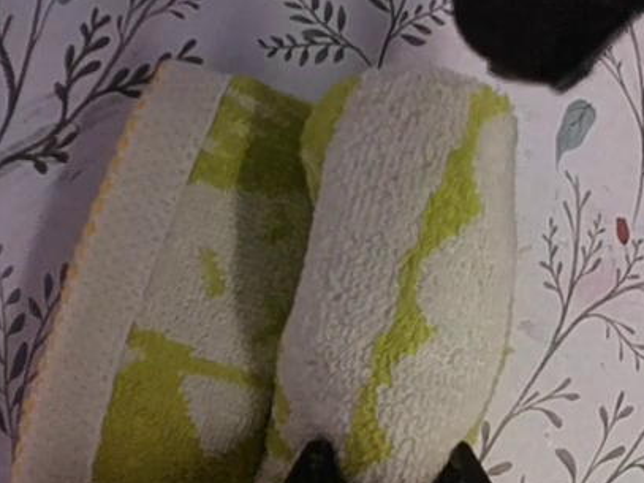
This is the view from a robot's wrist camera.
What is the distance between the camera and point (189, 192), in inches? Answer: 4.1 in.
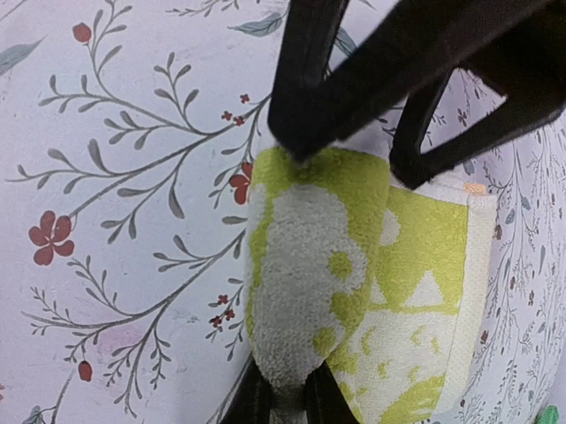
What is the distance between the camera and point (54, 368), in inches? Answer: 3.0 in.
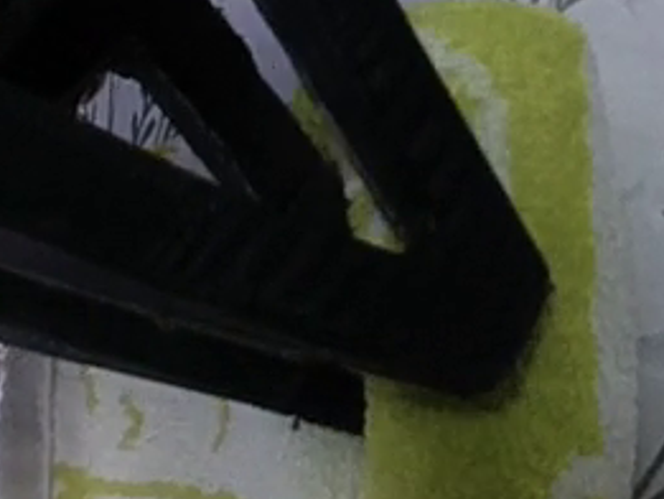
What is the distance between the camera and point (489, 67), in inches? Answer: 4.2 in.
